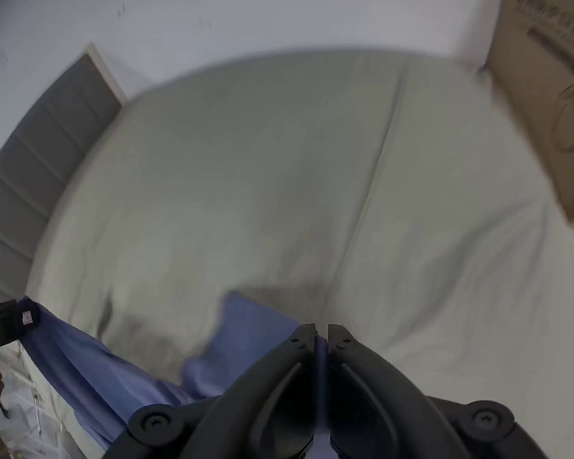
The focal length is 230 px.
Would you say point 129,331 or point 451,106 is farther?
point 451,106

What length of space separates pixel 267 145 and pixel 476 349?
428 mm

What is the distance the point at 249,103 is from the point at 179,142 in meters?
0.179

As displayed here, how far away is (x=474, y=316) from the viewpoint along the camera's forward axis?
192 mm

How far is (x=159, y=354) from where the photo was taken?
264 mm

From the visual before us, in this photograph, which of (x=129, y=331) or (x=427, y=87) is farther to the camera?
(x=427, y=87)

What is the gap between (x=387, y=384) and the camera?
5.7 centimetres

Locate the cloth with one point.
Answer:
[249,325]

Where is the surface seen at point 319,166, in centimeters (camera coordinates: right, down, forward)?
(4.7, -9.6, 33.6)

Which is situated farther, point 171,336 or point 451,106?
point 451,106

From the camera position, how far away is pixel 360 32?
1.635ft

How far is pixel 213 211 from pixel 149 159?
0.285 meters

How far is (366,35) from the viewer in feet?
1.646

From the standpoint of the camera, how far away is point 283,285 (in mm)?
268

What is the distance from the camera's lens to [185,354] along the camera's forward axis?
257 millimetres

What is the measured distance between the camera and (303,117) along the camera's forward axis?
1.311ft

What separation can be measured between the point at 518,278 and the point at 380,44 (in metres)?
0.716

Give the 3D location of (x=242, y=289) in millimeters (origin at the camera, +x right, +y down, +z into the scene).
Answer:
(-56, 74, 278)
